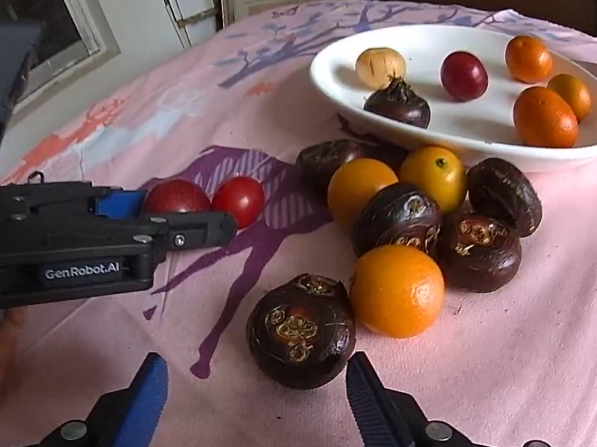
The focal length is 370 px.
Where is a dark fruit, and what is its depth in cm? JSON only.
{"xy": [300, 329], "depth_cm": 13.1}
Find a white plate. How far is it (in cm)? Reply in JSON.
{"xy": [475, 128], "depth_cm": 20.5}
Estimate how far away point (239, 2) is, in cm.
122.3
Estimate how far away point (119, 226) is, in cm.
13.3
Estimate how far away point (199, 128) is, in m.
0.32
